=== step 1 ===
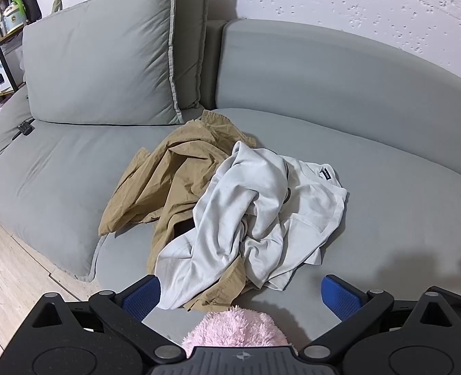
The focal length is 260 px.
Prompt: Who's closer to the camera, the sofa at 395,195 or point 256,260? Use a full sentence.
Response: In this photo, of the sofa at 395,195 and point 256,260, the one closer to the camera is point 256,260.

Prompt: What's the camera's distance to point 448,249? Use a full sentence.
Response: From the viewpoint of this photo, point 448,249 is 36.8 centimeters away.

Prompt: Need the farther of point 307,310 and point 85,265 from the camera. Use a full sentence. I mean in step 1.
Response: Measured from the camera, the farther of point 307,310 and point 85,265 is point 85,265.

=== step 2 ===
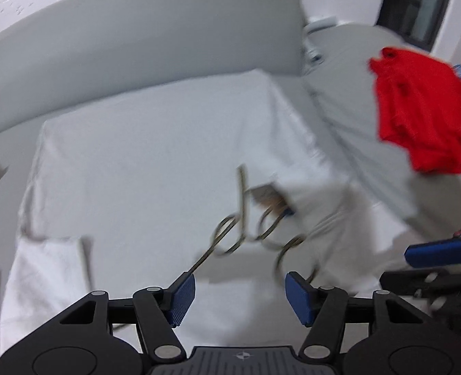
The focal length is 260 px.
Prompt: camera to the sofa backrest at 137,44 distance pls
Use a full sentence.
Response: The estimated depth of the sofa backrest at 137,44 from the camera is 44.5 centimeters.

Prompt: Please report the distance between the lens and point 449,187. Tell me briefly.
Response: Point 449,187 appears at a camera distance of 24.8 centimeters.

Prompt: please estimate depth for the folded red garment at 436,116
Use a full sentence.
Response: The z-distance from the camera to the folded red garment at 436,116 is 26.6 centimeters.

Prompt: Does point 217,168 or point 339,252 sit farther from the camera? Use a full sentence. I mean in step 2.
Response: Of the pair point 217,168 and point 339,252, the one farther out is point 217,168.

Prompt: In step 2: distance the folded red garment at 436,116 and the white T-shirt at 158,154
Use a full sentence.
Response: The segment joining the folded red garment at 436,116 and the white T-shirt at 158,154 has a length of 39.3 centimeters.

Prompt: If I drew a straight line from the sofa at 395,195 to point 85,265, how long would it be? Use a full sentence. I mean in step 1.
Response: Measured in 3D, the distance from the sofa at 395,195 to point 85,265 is 70.4 centimeters.

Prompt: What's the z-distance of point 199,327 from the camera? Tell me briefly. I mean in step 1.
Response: The z-distance from the camera to point 199,327 is 26.1 centimeters.

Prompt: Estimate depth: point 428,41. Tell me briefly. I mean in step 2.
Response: The image puts point 428,41 at a depth of 75.1 centimeters.

